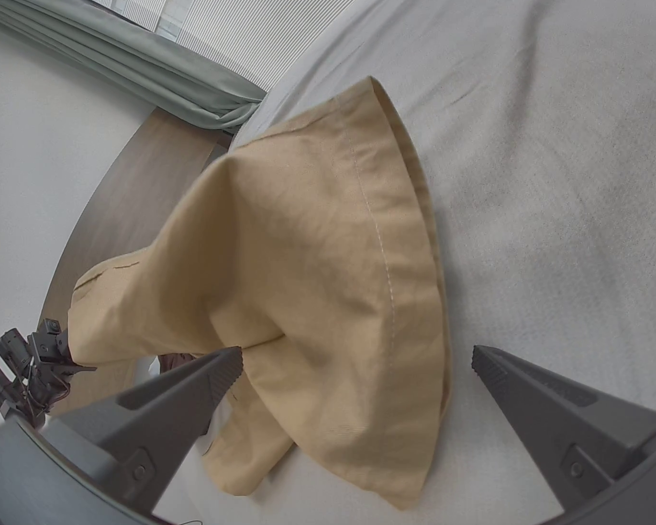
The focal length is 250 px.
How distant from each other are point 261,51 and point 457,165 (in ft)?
4.326

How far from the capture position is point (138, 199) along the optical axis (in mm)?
900

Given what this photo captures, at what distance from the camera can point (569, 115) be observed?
7.1 cm

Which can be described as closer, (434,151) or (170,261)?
(170,261)

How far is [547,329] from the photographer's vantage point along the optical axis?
0.073 m

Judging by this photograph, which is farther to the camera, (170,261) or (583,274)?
(170,261)

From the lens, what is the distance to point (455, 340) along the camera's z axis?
10.4cm

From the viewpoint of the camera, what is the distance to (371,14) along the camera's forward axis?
350 mm

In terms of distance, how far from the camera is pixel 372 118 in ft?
0.347

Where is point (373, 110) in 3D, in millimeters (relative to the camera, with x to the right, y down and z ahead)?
(21, -74, 105)

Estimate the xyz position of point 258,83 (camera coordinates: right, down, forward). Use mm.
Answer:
(-394, -926, 1089)

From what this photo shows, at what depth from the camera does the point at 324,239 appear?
3.79 inches

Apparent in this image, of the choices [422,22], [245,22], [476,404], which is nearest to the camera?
[476,404]

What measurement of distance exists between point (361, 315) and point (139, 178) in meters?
1.242

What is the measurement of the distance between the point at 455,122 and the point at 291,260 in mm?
131

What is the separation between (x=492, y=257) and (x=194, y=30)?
1524 millimetres

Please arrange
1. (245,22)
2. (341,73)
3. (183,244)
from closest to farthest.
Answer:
(183,244), (341,73), (245,22)

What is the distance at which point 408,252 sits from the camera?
88 millimetres

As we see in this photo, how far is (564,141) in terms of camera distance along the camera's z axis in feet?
0.242

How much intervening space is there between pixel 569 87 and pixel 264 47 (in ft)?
4.371

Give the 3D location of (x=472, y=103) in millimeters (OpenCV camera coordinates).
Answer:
(91, -98, 119)

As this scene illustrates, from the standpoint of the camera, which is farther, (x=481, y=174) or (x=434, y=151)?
(x=434, y=151)

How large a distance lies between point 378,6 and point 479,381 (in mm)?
628
